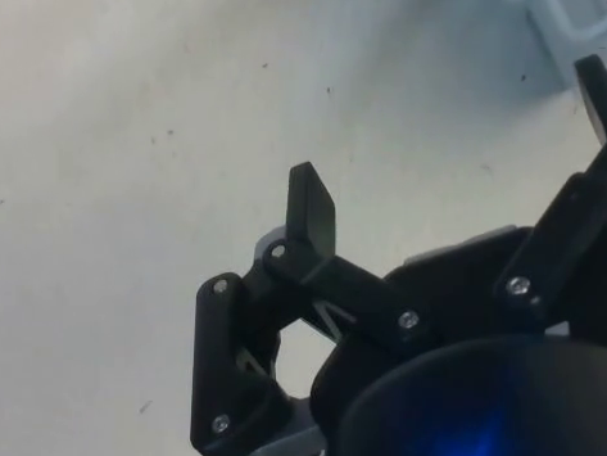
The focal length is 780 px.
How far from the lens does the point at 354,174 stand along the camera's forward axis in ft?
1.933

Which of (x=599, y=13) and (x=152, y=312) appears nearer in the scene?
(x=599, y=13)

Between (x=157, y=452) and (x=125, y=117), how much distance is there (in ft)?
1.056

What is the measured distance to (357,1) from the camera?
1.723ft

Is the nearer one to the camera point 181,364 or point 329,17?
point 329,17

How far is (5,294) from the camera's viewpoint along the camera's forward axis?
0.611 meters

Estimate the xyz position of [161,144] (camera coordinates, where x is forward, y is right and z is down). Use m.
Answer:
(0.562, -0.101, -0.059)

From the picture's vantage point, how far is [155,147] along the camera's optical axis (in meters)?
0.563

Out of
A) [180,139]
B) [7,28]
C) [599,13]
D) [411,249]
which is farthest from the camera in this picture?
[411,249]

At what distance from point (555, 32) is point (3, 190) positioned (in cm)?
39.1

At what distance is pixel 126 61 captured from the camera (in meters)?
0.531

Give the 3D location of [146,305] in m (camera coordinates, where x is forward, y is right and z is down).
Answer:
(0.629, -0.124, 0.061)

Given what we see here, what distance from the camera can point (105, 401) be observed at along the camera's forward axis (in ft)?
2.212

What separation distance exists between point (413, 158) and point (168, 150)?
0.594 ft

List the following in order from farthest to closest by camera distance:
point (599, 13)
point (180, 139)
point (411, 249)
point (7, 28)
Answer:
1. point (411, 249)
2. point (180, 139)
3. point (7, 28)
4. point (599, 13)

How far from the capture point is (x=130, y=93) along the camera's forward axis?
21.33 inches

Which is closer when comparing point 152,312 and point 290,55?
point 290,55

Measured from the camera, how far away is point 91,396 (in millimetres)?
670

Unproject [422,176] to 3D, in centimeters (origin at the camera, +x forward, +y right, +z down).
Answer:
(59.7, 9.2, -4.0)

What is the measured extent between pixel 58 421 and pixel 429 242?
1.150 feet

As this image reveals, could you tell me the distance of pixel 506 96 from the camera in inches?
22.46

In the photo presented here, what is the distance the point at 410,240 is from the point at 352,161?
8.9 cm
